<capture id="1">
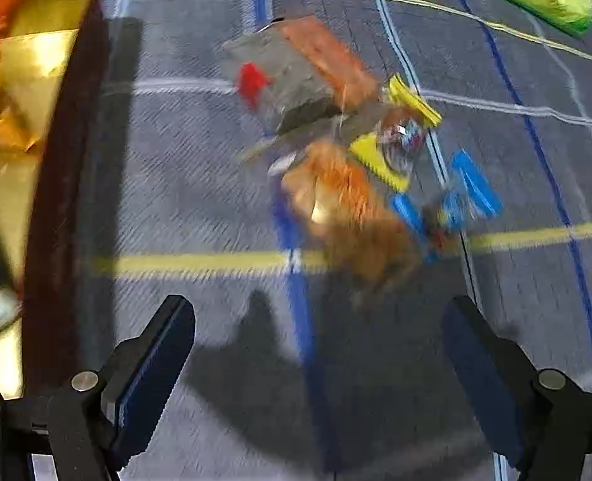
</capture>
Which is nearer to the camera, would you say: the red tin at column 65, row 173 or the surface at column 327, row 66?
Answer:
The red tin at column 65, row 173.
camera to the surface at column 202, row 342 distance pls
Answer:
About 17 centimeters.
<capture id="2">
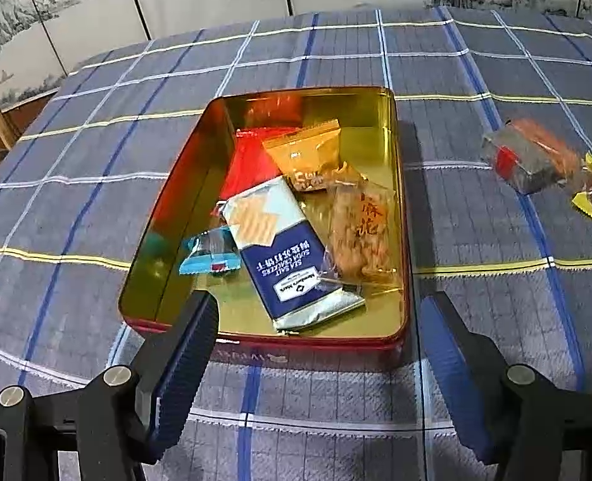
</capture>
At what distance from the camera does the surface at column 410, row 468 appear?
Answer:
About 19 centimeters.
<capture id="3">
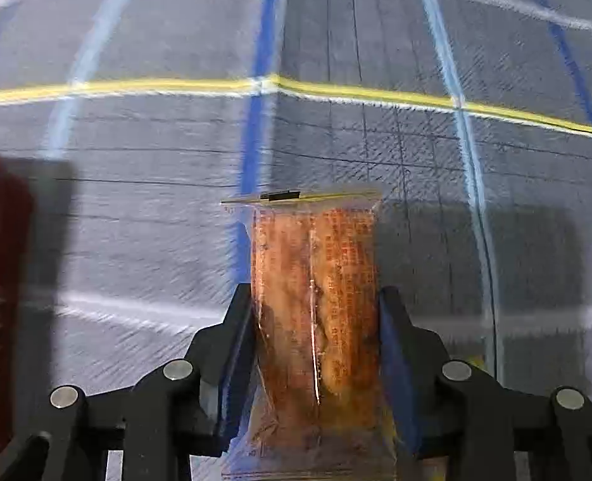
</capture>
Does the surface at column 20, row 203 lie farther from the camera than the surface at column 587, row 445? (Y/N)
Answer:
Y.
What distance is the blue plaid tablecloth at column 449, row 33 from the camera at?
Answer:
About 19 centimeters.
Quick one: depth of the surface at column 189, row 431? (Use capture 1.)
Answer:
About 16 centimeters.
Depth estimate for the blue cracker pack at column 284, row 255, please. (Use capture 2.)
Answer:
About 26 centimeters.
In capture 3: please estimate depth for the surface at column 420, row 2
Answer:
About 20 centimeters.
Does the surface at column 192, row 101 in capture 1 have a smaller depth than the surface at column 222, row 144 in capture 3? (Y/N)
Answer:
N.
